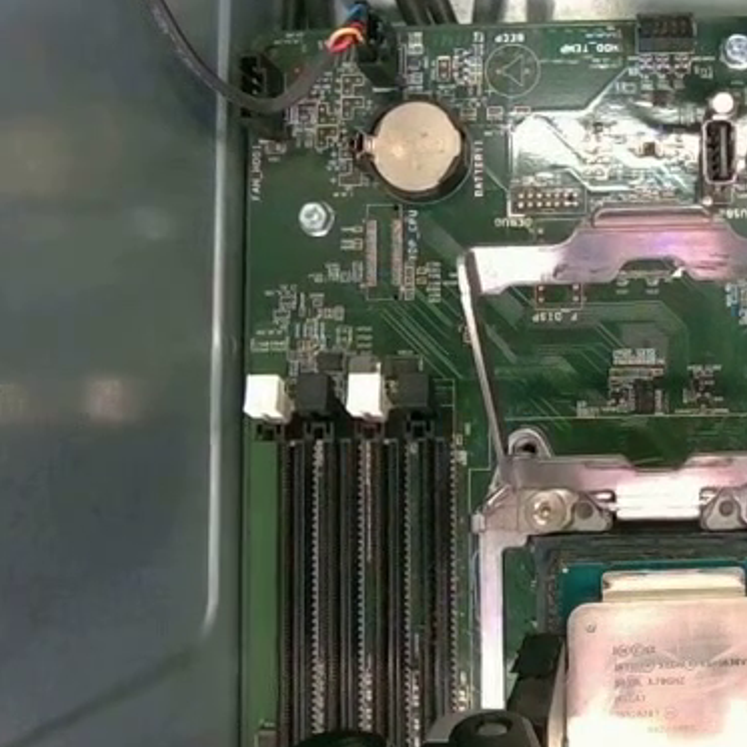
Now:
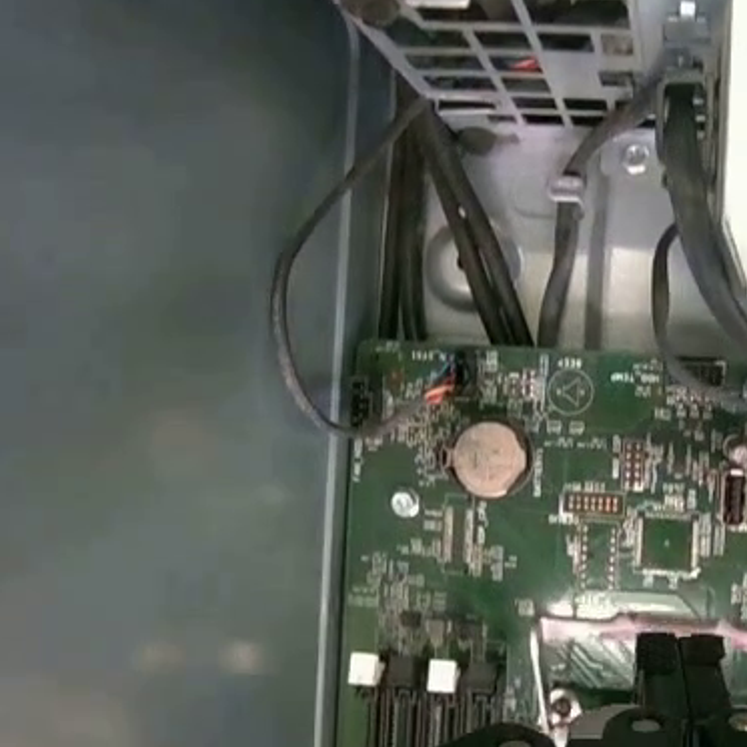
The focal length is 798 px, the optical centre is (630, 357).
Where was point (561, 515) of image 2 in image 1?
[510, 217]
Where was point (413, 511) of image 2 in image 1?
[327, 227]
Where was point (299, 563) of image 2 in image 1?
[175, 261]
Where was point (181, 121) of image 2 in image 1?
out of view
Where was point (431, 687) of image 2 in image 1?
[353, 410]
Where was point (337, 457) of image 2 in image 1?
[228, 161]
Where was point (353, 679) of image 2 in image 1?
[251, 413]
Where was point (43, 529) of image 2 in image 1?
out of view
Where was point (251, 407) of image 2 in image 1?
out of view
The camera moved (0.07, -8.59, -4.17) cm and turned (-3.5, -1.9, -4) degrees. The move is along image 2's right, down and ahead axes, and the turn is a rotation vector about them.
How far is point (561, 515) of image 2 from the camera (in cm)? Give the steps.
Match in image 1: (510, 217)
Lens distortion: small
Corrected for the turn = (510, 217) rotated by (3.5, 1.9, 4) degrees = (547, 160)
Shift in y = 160 - 515 = -355 px
Pixels from centre = 160 - 357 = -197 px
Depth = (focal length * move down - pixels from centre * move ahead) / shift = (798 * (-8.59) - (-197) * (-4.17)) / (-355) = (-6854.82 - 821.49) / (-355) = -7676.31 / (-355) = 21.6 cm
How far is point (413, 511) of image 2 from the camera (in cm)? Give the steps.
Match in image 1: (327, 227)
Lens distortion: small
Corrected for the turn = (327, 227) rotated by (3.5, 1.9, 4) degrees = (365, 158)
Shift in y = 158 - 511 = -353 px
Pixels from centre = 158 - 357 = -199 px
Depth = (focal length * move down - pixels from centre * move ahead) / shift = (798 * (-8.59) - (-199) * (-4.17)) / (-353) = (-6854.82 - 829.83) / (-353) = -7684.65 / (-353) = 21.8 cm
